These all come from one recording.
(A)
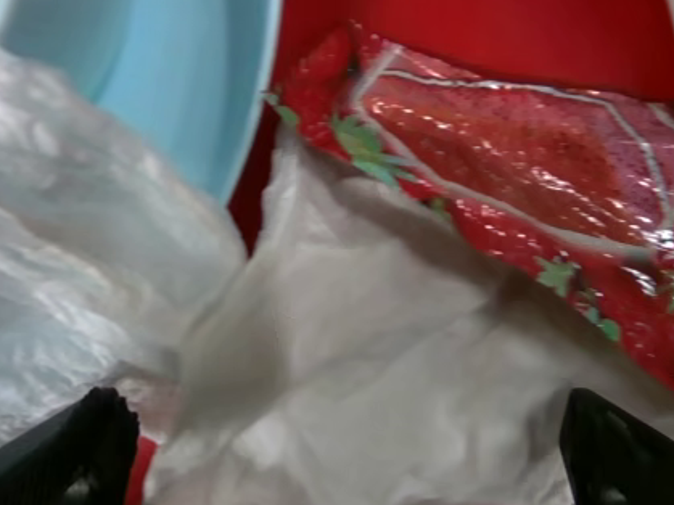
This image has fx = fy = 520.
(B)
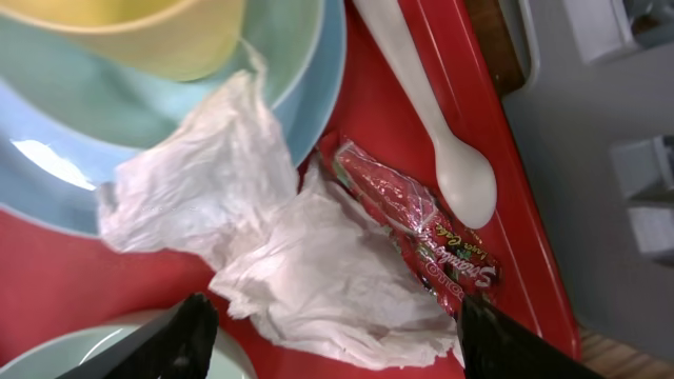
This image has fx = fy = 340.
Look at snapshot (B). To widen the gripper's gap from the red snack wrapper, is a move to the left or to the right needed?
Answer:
left
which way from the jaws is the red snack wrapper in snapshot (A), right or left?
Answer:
right
